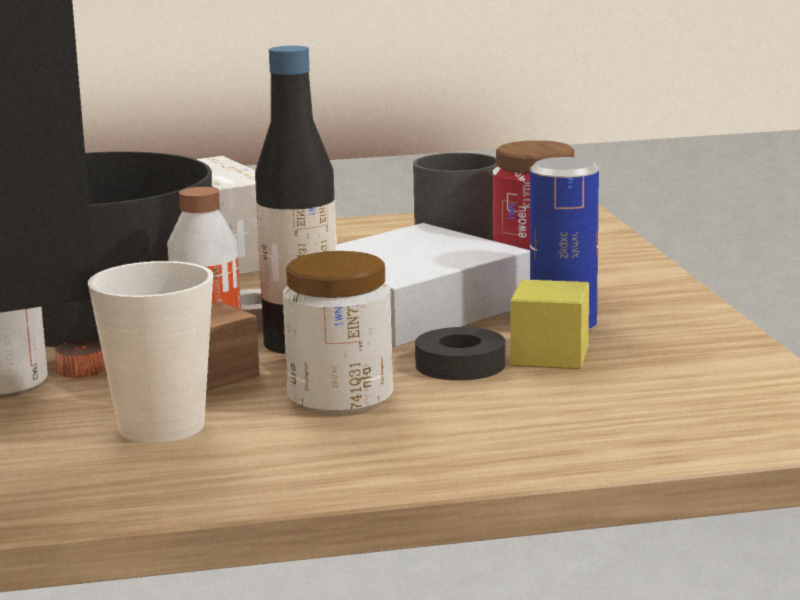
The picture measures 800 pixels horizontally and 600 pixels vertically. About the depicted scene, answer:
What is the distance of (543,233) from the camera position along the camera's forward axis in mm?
1260

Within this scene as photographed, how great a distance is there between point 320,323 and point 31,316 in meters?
0.223

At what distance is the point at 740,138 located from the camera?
240.96 inches

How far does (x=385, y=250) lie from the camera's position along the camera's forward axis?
4.459ft

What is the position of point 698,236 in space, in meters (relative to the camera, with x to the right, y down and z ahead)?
(0.879, -0.187, 4.813)

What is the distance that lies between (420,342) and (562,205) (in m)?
0.153

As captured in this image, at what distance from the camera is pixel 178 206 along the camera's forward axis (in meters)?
1.292

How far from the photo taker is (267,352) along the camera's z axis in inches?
49.77

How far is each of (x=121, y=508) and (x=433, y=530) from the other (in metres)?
0.190

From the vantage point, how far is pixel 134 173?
4.725ft

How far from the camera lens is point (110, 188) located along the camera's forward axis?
4.745 feet

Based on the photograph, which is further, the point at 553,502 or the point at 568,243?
the point at 568,243

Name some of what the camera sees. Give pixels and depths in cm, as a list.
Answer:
- gear (80, 359): 121.6 cm
- bottle (290, 187): 121.8 cm

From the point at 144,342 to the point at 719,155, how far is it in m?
4.994

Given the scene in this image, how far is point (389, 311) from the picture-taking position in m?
1.136

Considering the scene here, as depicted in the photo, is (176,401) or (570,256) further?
(570,256)

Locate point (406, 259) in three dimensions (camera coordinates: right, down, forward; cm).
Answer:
(0.5, -3.3, 133.2)

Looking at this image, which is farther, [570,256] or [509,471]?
[570,256]
